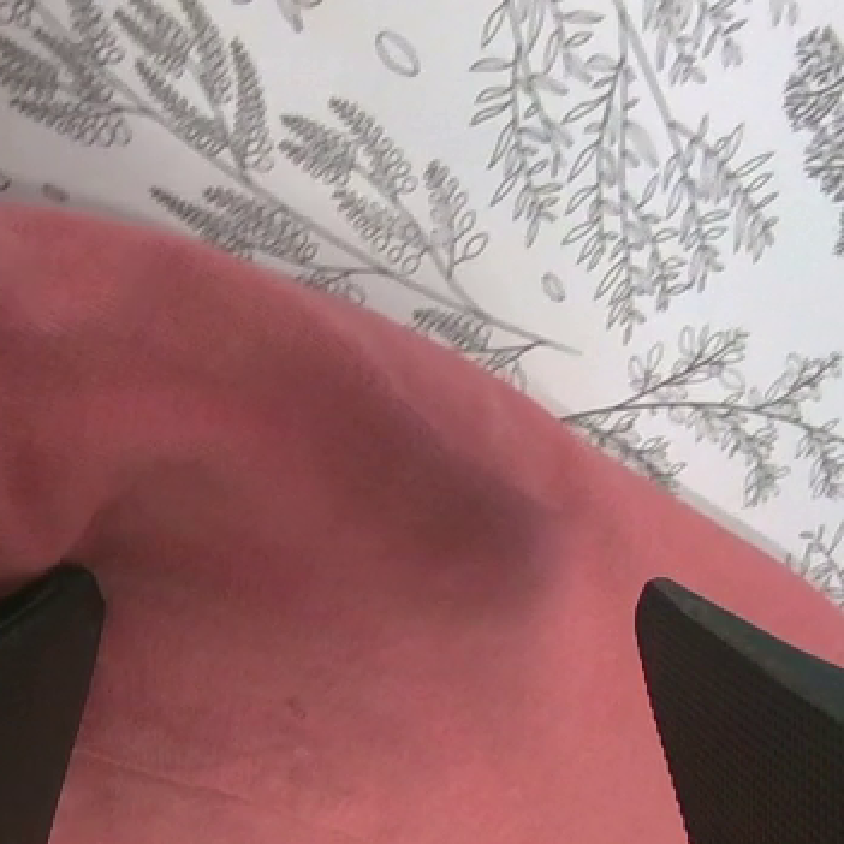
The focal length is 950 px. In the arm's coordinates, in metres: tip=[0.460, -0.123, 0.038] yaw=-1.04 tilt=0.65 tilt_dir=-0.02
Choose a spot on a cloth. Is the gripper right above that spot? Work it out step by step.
Cloth: at (369, 813)
Going straight down, the gripper lands at: (328, 563)
Offset right in the image ≈ 0.009 m
Offset up in the image ≈ -0.059 m
Image right, in the arm's axes = (cos(yaw), sin(yaw)) = (cos(-1.04), sin(-1.04)) = (0.506, -0.862)
Image up, in the arm's axes = (-sin(yaw), cos(yaw)) = (0.862, 0.506)
Move = offset right × image right + offset up × image up = 0.009 × (0.506, -0.862) + (-0.059) × (0.862, 0.506) = (-0.046, -0.038) m
New position = tip + move = (0.460, -0.123) + (-0.046, -0.038) = (0.414, -0.161) m
Distance to move = √((-0.046)² + (-0.038)²) = 0.060 m
Lined up (within 0.02 m)? 0.060 ≥ 0.02, so no
